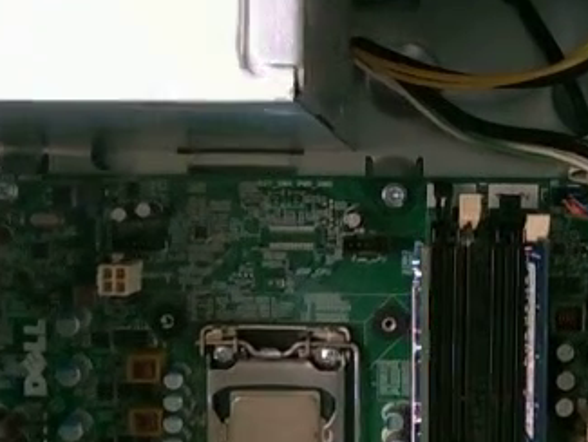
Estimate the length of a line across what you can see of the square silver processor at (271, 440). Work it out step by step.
Physical size: about 3.2 cm
Edges: (225, 440), (321, 440)
Size in pixels = 321 - 225 = 96 px
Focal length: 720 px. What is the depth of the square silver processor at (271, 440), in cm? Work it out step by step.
Depth = focal length * physical size / size in pixels = 720 * 3.2 / 96 = 24.0 cm
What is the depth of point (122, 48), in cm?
9.9
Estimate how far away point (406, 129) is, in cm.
24.8
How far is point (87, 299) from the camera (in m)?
0.238
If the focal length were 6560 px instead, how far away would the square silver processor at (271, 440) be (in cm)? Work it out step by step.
Depth = focal length * physical size / size in pixels = 6560 * 3.2 / 96 = 218.7 cm
